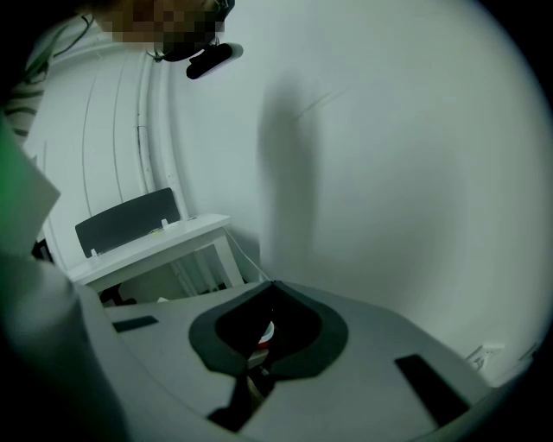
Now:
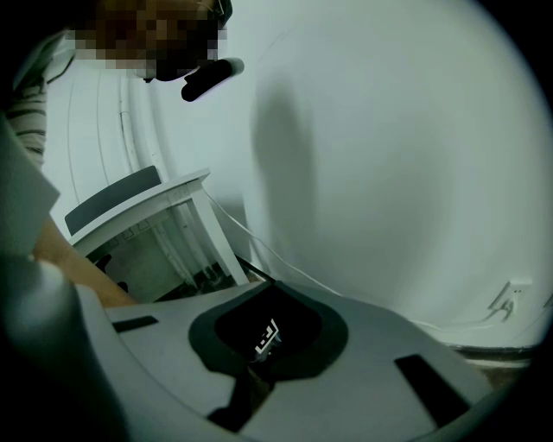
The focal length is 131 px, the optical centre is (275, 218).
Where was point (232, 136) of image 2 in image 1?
[255, 185]
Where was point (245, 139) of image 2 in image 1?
[269, 193]
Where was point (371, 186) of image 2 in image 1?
[380, 270]
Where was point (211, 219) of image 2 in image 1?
[230, 263]
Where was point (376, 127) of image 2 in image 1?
[396, 230]
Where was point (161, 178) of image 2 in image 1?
[176, 202]
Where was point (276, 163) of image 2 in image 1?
[298, 226]
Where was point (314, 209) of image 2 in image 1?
[328, 272]
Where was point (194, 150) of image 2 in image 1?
[212, 178]
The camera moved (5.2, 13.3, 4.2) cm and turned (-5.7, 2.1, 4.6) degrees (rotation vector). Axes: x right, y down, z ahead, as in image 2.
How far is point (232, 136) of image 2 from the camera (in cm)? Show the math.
Match in image 1: (255, 185)
Lens distortion: too large to triangulate
Estimated depth: about 42.2 cm
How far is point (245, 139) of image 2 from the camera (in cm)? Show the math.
Match in image 1: (269, 193)
Lens distortion: too large to triangulate
Estimated depth: about 38.2 cm
